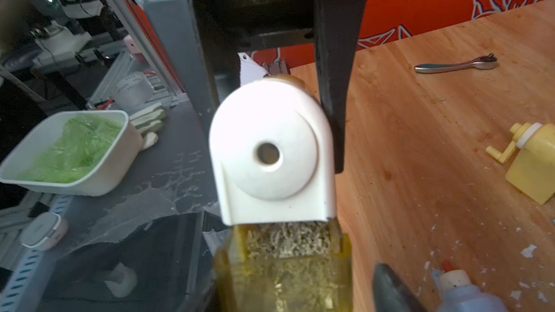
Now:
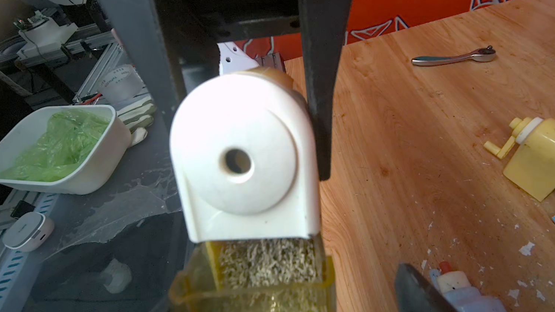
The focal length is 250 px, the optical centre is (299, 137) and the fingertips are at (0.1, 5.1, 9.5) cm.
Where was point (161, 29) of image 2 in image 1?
[201, 43]
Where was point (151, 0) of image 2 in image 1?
[193, 19]
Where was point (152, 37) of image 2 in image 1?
[193, 50]
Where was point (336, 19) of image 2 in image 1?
[349, 32]
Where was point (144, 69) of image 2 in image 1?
[185, 77]
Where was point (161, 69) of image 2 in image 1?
[200, 76]
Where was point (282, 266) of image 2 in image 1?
[301, 249]
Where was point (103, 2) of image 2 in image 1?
[152, 20]
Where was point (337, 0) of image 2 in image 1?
[350, 16]
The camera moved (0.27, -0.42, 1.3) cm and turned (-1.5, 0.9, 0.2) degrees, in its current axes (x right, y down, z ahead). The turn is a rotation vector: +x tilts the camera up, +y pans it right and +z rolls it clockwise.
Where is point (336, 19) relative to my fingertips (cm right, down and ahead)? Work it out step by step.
Same point in image 1: (349, 32)
Lens distortion: small
With the camera's turn undone = (349, 32) rotated by (1.5, -0.9, -0.2) degrees = (345, 24)
Shift in x = 345 - 336 = 9 px, too small to triangulate
Depth by eye ~ 8.1 cm
Right of the camera ~ 1.2 cm
Down from the camera ~ -3.6 cm
From the fingertips = (right, down, depth) - fingertips = (1.2, -3.6, 8.1) - (0.1, 5.1, 9.5) = (1.1, -8.7, -1.4) cm
Would closing now pinch that exact spot? no
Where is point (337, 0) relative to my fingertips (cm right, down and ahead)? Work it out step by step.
Same point in image 1: (350, 16)
Lens distortion: small
With the camera's turn undone = (350, 16) rotated by (1.5, -0.9, -0.2) degrees = (346, 8)
Shift in x = 346 - 337 = 9 px, too small to triangulate
Depth by eye ~ 8.0 cm
Right of the camera ~ 1.2 cm
Down from the camera ~ -4.1 cm
From the fingertips = (right, down, depth) - fingertips = (1.2, -4.1, 8.0) - (0.1, 5.1, 9.5) = (1.1, -9.2, -1.5) cm
Would closing now pinch that exact spot? no
